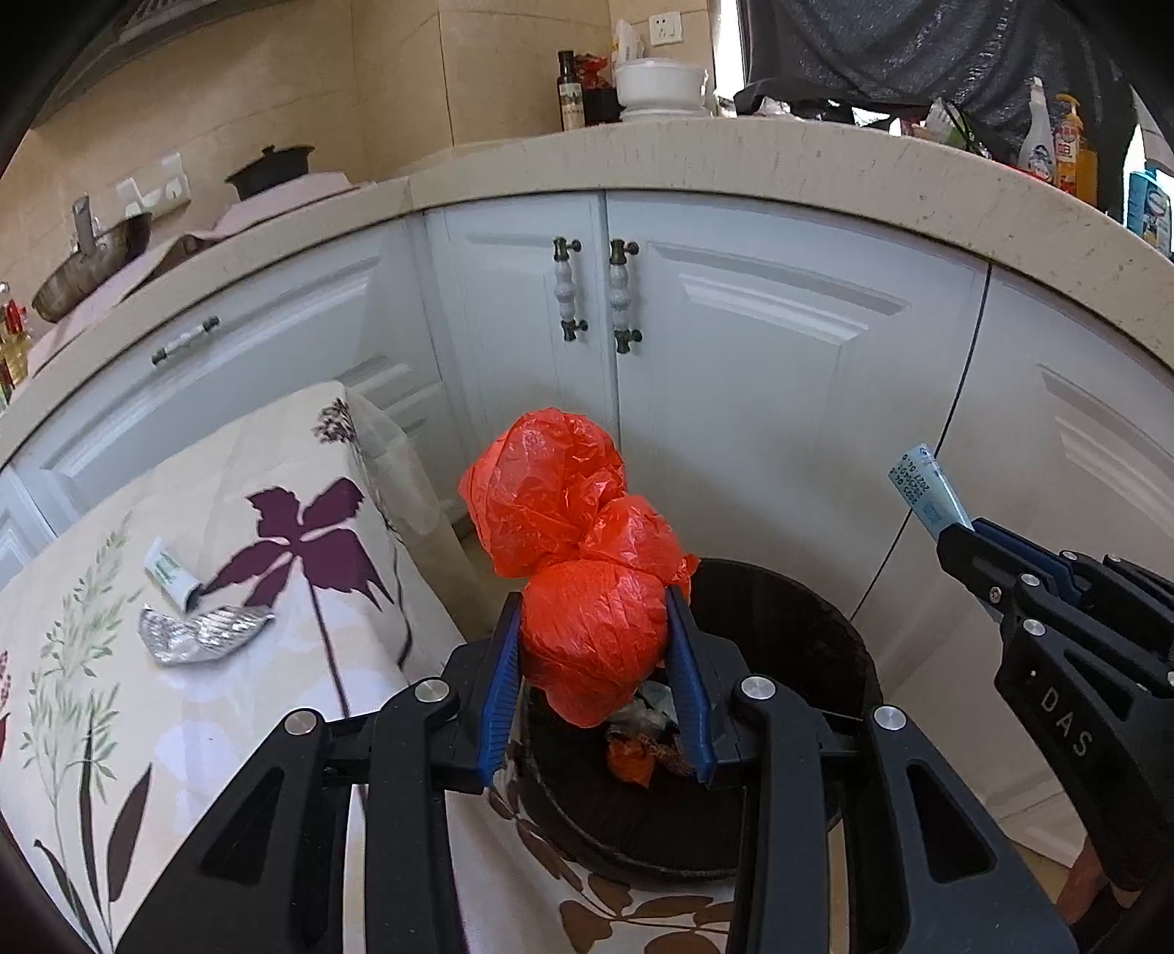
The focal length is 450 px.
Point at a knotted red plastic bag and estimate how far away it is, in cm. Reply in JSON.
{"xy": [540, 485], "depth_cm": 11.9}
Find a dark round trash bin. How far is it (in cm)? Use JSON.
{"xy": [674, 829], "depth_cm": 28.8}
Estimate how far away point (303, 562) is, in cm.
18.4
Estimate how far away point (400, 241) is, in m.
0.59
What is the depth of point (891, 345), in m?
0.26
